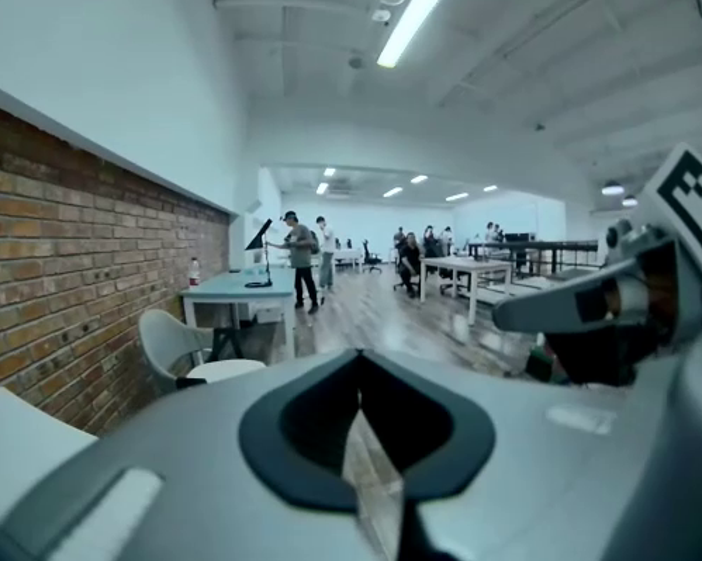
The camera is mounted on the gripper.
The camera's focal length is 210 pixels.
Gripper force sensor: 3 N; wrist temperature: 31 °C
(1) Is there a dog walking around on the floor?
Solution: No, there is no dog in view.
(2) What's the depth to the chair near (169,340)? Report lengths in feet.
Solution: The depth is 2.8 feet.
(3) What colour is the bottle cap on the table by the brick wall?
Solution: Red
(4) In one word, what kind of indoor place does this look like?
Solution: Workshop
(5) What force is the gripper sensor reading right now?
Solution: The gripper force sensor reads 3 N.
